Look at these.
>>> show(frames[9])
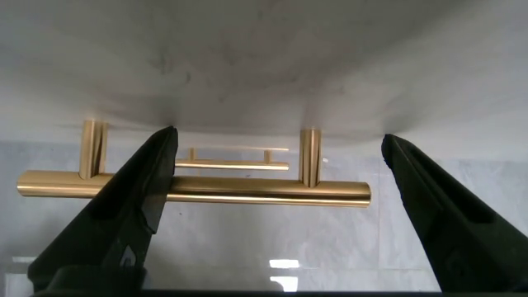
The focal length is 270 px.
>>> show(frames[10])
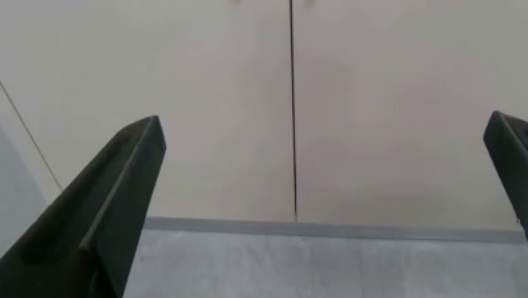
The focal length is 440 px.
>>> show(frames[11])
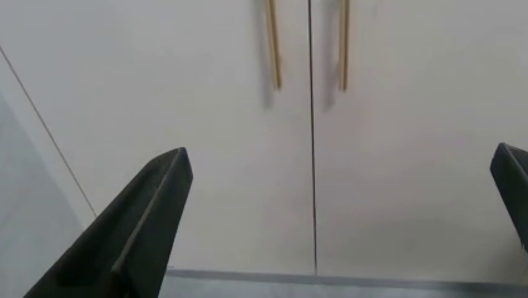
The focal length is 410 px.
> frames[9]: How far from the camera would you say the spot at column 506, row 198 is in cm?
56 centimeters
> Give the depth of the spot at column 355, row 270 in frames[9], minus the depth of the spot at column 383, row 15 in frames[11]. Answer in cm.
9 centimeters
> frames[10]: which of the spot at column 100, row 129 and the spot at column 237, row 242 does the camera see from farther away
the spot at column 237, row 242
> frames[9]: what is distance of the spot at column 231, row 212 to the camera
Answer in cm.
52 centimeters
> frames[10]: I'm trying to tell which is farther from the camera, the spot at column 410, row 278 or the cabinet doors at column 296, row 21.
the spot at column 410, row 278
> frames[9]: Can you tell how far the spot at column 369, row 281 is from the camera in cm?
54 centimeters
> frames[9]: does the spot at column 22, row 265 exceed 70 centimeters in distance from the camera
no
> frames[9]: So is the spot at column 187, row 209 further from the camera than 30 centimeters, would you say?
yes
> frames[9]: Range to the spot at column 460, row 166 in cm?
57 centimeters
